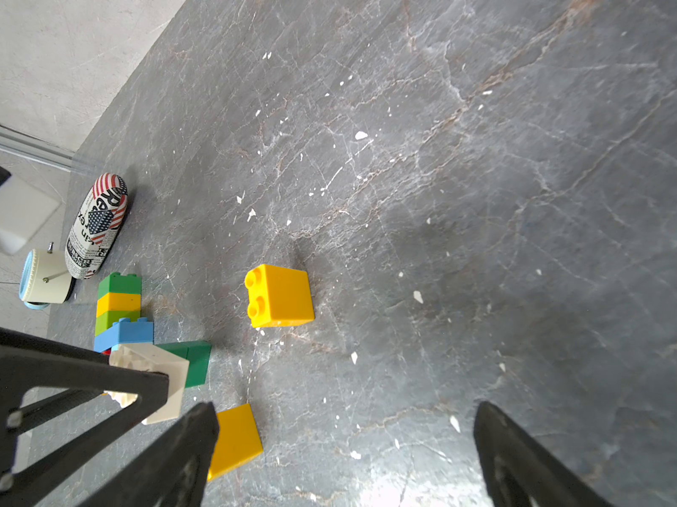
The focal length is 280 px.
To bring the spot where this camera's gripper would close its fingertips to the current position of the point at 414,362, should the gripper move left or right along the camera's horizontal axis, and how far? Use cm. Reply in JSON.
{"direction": "right", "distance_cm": 3.5}

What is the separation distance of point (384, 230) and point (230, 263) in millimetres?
147

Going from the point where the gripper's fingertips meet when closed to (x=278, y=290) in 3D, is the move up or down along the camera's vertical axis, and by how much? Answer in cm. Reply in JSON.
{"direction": "up", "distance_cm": 3.0}

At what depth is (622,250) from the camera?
105 millimetres

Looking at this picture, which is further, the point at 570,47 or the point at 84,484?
the point at 84,484

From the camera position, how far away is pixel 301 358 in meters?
0.188

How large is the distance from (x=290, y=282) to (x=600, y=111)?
0.171 m

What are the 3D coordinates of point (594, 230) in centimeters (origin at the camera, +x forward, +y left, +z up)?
(11.1, -10.4, 0.9)

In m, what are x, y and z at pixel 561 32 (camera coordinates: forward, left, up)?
(0.129, -0.105, 0.097)

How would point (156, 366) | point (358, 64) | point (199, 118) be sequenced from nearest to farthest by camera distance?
point (156, 366), point (358, 64), point (199, 118)

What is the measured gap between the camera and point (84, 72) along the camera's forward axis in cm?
51.3

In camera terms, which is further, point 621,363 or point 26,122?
point 26,122

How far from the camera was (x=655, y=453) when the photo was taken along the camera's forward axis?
0.305ft

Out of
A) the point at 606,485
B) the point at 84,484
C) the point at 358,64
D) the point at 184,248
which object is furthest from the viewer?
the point at 84,484

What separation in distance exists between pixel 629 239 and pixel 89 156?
770 millimetres

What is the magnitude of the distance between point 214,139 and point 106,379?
0.228 metres

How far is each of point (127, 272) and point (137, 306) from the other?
6.7 cm

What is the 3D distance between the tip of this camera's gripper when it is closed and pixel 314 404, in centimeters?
9.1

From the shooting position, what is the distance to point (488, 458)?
0.082 meters

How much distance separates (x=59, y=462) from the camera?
0.127 meters

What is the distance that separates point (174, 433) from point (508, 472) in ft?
0.295

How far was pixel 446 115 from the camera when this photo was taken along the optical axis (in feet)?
0.512

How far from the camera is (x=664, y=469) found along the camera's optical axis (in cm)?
9.1

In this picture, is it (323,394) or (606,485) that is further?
(323,394)

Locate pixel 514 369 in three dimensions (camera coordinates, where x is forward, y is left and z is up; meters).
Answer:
(0.120, -0.076, -0.047)

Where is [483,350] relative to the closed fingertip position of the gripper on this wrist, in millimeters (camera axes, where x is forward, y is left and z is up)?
(33, -62, 9)

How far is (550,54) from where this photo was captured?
13.0 centimetres
